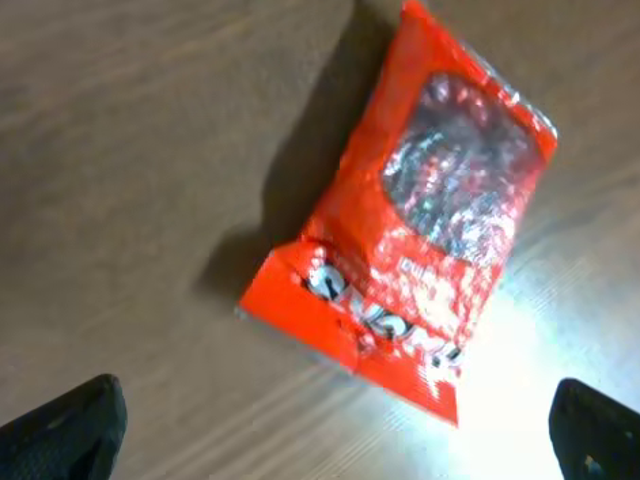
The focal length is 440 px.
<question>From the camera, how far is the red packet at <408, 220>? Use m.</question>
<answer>Around 0.183 m.</answer>
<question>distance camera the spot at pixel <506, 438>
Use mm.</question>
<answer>Around 253 mm.</answer>
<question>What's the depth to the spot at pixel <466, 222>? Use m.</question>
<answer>Around 0.197 m.</answer>
